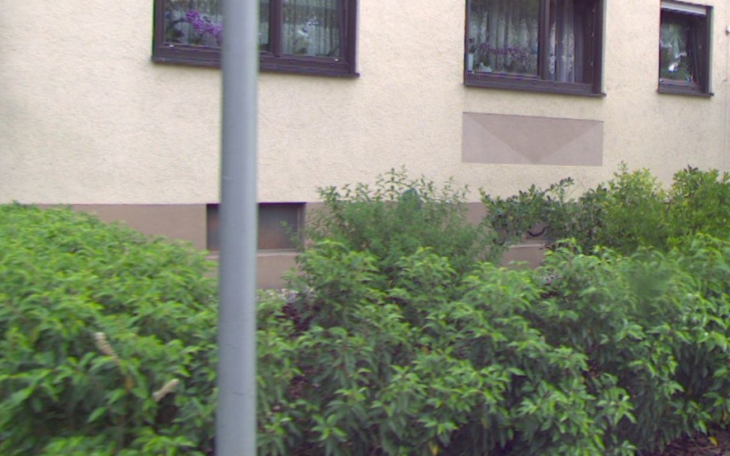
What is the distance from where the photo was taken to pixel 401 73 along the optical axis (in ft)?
27.1

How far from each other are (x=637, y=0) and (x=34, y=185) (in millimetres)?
7013

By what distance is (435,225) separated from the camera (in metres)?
5.91

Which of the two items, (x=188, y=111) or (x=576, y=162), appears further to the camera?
(x=576, y=162)

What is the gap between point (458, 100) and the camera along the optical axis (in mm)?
8559

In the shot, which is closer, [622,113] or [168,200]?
[168,200]

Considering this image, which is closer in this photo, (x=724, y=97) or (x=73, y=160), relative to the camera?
(x=73, y=160)

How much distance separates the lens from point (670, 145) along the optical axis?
32.9 ft

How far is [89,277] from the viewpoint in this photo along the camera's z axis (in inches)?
130

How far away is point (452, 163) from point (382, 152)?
0.84 m

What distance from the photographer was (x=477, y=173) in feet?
28.7

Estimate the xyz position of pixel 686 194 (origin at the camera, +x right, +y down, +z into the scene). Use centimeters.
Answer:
(301, -29, 737)

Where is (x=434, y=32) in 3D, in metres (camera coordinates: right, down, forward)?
(0.73, -1.96, 8.35)

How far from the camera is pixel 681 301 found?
362 cm

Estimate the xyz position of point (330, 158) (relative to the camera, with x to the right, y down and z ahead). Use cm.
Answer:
(-32, -67, 802)

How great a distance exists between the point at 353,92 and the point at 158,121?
189 centimetres

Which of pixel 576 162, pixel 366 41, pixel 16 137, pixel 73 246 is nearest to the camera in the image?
pixel 73 246

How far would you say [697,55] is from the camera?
33.5ft

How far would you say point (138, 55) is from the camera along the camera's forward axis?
713 centimetres

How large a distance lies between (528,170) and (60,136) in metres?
4.86

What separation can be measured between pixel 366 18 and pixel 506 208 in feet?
7.53

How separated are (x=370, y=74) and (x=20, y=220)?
412 centimetres

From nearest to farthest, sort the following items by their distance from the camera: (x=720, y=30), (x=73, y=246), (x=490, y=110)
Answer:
1. (x=73, y=246)
2. (x=490, y=110)
3. (x=720, y=30)
